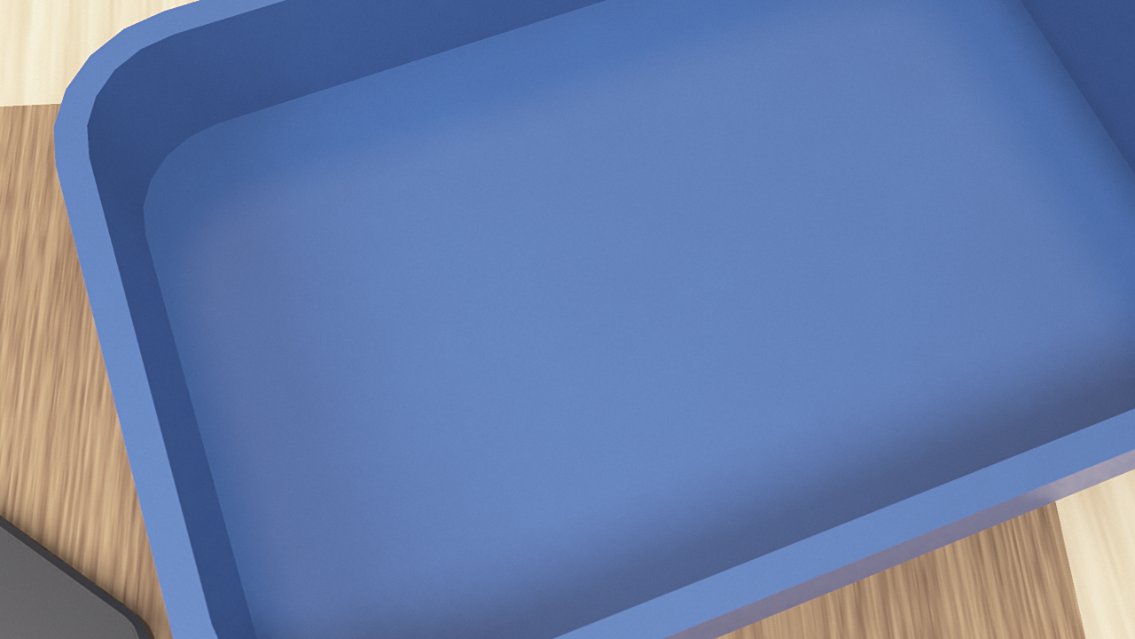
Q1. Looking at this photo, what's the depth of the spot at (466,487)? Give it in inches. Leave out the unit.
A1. 11.0

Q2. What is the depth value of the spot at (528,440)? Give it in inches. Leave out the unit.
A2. 11.1

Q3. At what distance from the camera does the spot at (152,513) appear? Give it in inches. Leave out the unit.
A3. 9.3

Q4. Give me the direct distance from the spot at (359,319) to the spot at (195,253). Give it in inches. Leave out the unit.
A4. 1.9

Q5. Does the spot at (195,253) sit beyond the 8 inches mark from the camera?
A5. Yes.

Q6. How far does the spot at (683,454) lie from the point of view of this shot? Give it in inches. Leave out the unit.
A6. 11.1

